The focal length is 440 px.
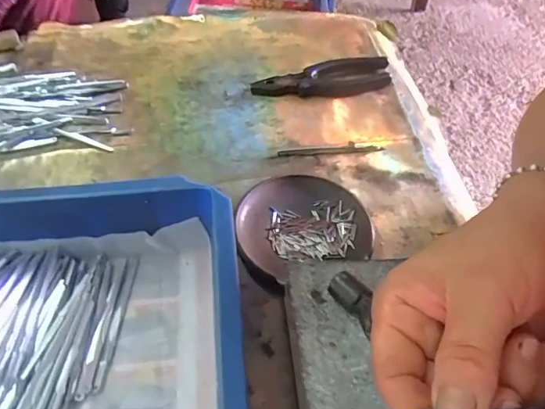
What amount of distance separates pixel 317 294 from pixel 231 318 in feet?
0.224

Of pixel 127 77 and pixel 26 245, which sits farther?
pixel 127 77

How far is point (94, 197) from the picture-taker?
11.96 inches

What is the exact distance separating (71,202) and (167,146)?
0.155 m

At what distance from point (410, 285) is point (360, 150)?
0.258 meters

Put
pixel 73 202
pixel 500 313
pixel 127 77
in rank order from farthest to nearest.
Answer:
pixel 127 77 → pixel 73 202 → pixel 500 313

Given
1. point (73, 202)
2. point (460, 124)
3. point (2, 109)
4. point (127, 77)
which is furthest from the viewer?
point (460, 124)

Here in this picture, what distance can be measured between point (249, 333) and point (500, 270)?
19.0 cm

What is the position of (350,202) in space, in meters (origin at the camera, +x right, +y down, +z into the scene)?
(0.068, -0.002, 0.386)

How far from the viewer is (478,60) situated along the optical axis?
4.998 ft

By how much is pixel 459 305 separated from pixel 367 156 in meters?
0.273

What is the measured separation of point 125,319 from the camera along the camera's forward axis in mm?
317

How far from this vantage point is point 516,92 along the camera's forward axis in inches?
55.96

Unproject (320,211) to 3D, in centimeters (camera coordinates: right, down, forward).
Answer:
(4.2, 0.6, 38.6)

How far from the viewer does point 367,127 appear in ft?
1.531

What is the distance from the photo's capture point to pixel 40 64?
54.0 centimetres

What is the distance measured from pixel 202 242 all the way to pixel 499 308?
219 millimetres

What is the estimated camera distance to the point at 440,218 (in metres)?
0.391

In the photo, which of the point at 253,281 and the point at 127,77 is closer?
the point at 253,281

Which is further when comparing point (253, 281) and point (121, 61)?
point (121, 61)

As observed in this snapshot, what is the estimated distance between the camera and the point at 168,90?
508 mm

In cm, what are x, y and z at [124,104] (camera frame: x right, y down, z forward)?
(-16.8, -11.4, 49.6)

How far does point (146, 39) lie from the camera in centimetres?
57.7
